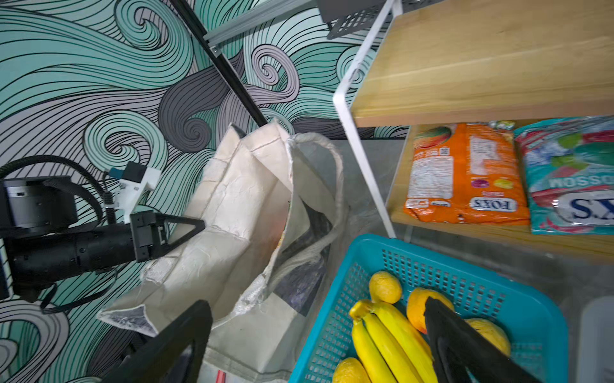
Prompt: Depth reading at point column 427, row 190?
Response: It's roughly 29.9 centimetres from the lens.

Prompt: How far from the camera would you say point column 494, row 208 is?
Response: I'd estimate 25.4 centimetres.

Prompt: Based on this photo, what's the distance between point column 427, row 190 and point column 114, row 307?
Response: Straight line: 43.1 centimetres.

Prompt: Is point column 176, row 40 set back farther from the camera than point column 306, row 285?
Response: yep

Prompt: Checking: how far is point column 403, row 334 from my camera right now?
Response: That's 33.6 centimetres.

